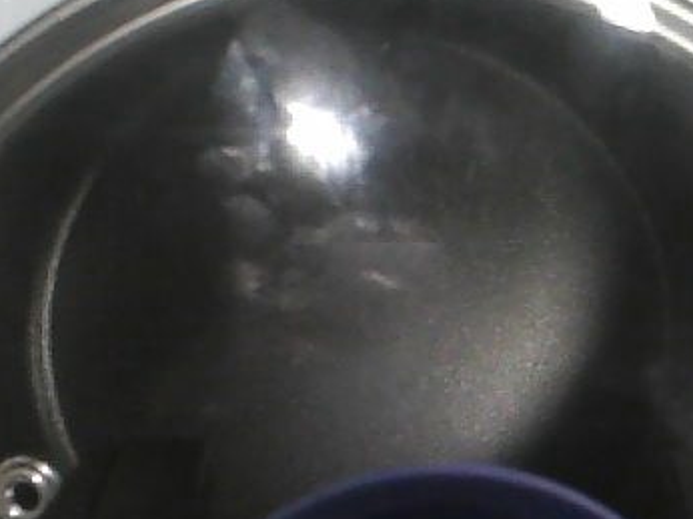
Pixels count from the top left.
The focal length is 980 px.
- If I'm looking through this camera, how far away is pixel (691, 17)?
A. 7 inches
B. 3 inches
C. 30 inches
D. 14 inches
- A
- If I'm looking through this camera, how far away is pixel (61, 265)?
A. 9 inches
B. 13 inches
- A
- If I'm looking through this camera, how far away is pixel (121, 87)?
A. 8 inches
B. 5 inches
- A
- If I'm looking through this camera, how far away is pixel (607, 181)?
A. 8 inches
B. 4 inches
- A
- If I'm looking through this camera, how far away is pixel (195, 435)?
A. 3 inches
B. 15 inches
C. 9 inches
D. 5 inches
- C
